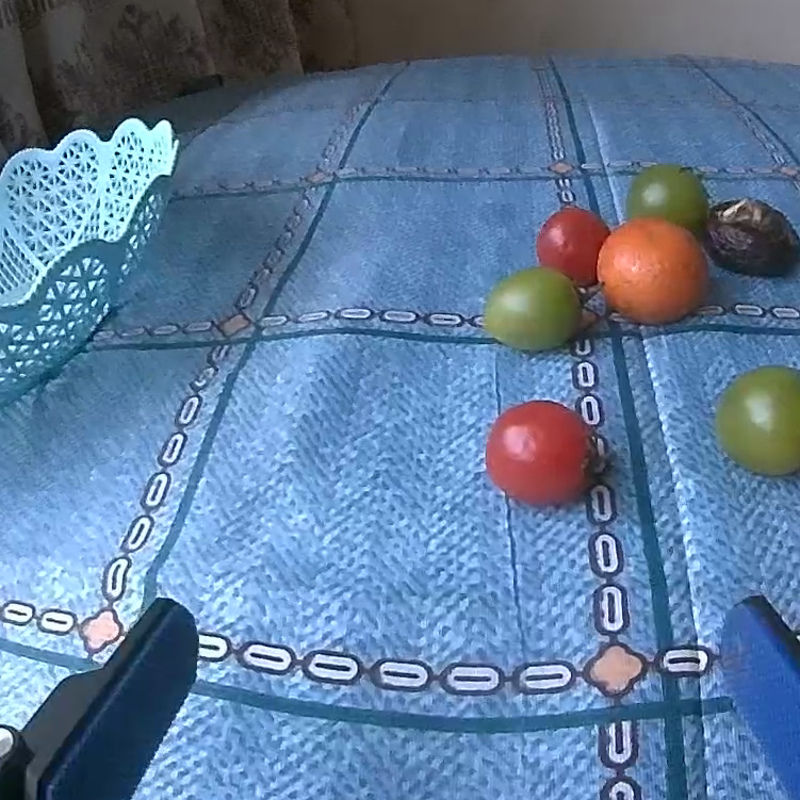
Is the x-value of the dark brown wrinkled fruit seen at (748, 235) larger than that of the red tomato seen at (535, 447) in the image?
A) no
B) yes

B) yes

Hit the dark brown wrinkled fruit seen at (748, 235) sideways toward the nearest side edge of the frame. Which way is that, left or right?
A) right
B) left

A) right

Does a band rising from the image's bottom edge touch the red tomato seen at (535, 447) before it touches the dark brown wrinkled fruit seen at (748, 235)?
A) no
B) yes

B) yes

